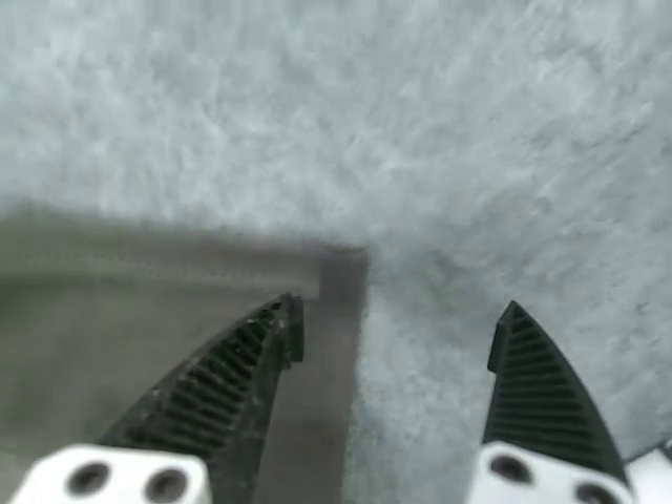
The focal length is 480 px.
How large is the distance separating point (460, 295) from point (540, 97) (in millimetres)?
57

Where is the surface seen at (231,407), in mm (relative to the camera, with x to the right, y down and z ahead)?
(-19, 31, 92)

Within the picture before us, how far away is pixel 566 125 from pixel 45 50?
126mm

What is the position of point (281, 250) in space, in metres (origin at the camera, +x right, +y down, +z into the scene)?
(-0.014, 0.001, 0.134)

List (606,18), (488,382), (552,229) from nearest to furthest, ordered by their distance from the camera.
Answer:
(606,18) < (552,229) < (488,382)

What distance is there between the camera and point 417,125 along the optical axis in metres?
0.118

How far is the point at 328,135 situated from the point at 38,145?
7.4 centimetres

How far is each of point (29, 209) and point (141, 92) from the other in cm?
4.7

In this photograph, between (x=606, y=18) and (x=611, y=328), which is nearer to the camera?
(x=606, y=18)

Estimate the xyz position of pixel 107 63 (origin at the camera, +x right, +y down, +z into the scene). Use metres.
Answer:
(-0.053, -0.043, 0.114)

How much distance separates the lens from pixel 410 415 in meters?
0.160

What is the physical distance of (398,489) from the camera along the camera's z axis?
0.579 feet

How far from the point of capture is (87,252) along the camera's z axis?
0.449 feet

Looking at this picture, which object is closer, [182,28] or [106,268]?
[182,28]

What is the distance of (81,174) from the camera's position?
12.6 cm

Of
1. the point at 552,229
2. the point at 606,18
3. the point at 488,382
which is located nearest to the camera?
the point at 606,18

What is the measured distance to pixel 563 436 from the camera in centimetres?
8.2

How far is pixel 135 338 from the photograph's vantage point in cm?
14.8

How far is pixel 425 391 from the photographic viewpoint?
0.508 ft

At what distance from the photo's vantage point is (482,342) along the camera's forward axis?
5.73 inches

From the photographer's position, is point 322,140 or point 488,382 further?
point 488,382

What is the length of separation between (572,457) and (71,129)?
0.427 feet

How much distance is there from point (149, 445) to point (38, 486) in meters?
0.016
